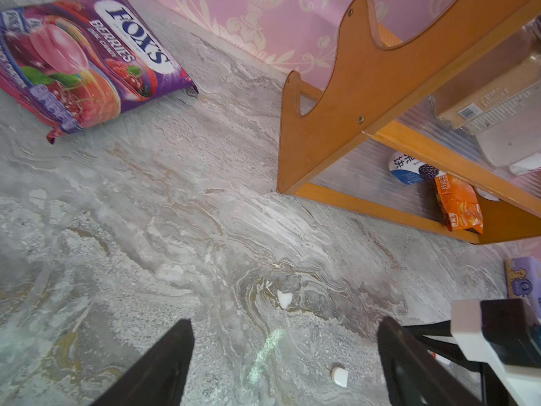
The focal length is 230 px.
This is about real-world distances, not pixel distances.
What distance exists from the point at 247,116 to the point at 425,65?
23.4 centimetres

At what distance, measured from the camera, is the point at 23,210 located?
0.20m

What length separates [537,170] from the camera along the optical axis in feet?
0.91

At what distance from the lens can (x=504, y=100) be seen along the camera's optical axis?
0.21 m

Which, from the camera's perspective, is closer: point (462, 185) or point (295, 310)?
point (295, 310)

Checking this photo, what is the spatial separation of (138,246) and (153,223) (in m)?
0.02

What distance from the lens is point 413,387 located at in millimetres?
71

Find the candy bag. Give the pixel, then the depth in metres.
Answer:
(76, 60), 0.219 metres

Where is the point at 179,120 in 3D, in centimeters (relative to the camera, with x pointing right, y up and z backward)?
(-10.8, 9.3, -28.1)

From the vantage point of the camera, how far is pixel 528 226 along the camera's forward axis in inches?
15.58

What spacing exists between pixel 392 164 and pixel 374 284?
0.654 feet

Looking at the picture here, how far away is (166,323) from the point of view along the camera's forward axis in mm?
218

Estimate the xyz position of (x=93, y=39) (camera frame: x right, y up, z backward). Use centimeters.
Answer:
(-17.2, 15.1, -23.4)

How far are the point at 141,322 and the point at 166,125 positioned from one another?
194 mm

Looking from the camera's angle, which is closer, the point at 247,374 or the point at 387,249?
the point at 247,374

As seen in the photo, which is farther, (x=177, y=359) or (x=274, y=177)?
(x=274, y=177)

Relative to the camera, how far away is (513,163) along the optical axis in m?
0.28

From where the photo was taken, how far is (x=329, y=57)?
0.37 m
